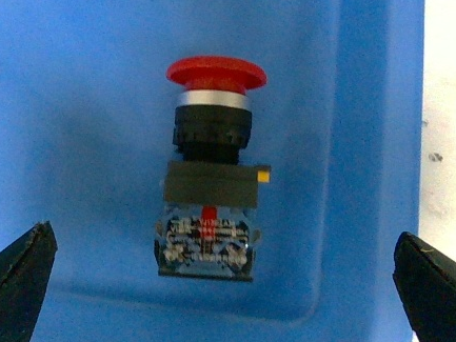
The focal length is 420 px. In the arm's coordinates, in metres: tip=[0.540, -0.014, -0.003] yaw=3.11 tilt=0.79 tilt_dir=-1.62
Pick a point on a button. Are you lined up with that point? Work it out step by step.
Button: at (212, 177)
Where the gripper would land if lowered vertically: (201, 235)
Gap right in the image ≈ 0.003 m
Gap up in the image ≈ 0.019 m
Image right, in the arm's axes = (cos(yaw), sin(yaw)) = (cos(3.11), sin(3.11)) = (-1.000, 0.032)
Image up, in the arm's axes = (-sin(yaw), cos(yaw)) = (-0.032, -1.000)
Move = gap right × image right + gap up × image up = 0.003 × (-1.000, 0.032) + 0.019 × (-0.032, -1.000) = (-0.004, -0.019) m
Goal = tip + move = (0.540, -0.014) + (-0.004, -0.019) = (0.536, -0.033) m
Length of the move = √((-0.004)² + (-0.019)²) = 0.019 m
Lined up (within 0.02 m)? 0.019 < 0.02, so yes
